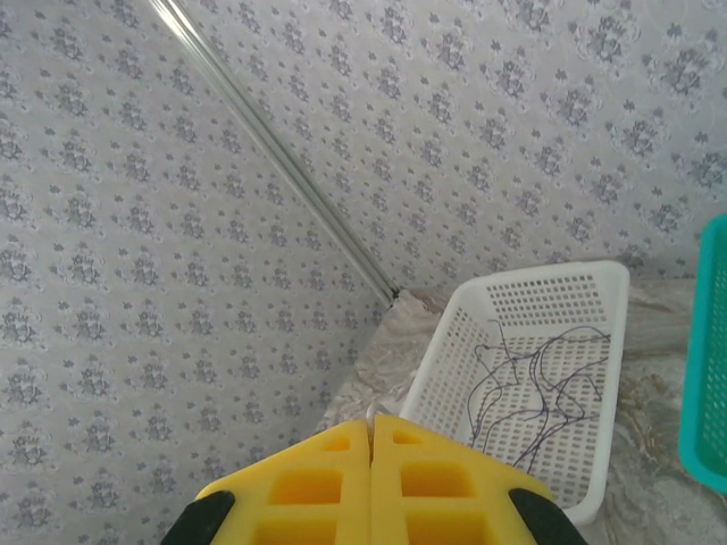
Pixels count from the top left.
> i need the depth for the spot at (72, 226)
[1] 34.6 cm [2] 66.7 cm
2
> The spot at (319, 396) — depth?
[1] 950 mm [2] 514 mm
1
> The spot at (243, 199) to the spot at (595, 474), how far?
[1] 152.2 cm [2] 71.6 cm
2
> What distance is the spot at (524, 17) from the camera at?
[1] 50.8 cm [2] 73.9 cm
1
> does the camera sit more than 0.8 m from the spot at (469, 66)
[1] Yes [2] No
2
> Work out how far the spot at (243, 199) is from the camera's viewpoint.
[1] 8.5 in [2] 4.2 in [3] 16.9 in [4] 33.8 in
4
